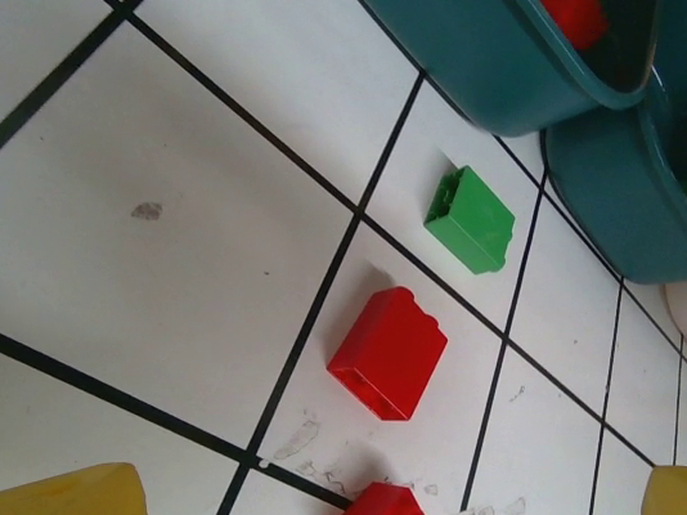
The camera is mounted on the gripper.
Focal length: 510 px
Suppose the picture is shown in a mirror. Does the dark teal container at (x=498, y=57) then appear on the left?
Yes.
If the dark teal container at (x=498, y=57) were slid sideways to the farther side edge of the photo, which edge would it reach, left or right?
Left.
